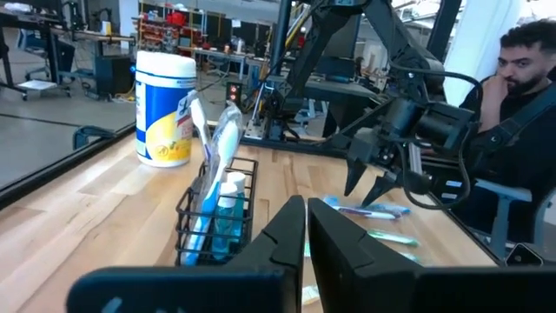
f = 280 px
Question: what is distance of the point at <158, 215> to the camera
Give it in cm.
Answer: 39.8 centimetres

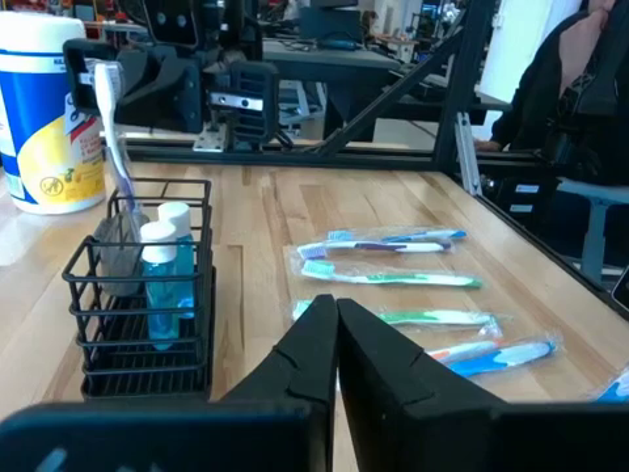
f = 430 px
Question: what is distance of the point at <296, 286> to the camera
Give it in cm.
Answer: 39.5 centimetres

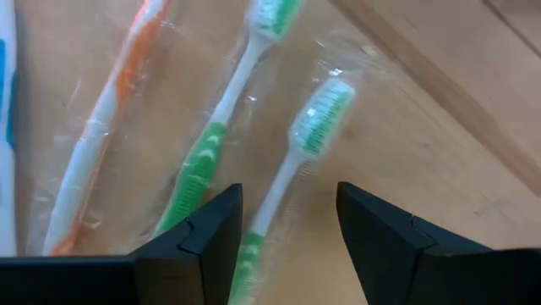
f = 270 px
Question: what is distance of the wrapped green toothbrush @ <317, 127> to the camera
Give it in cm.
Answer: 10.7 centimetres

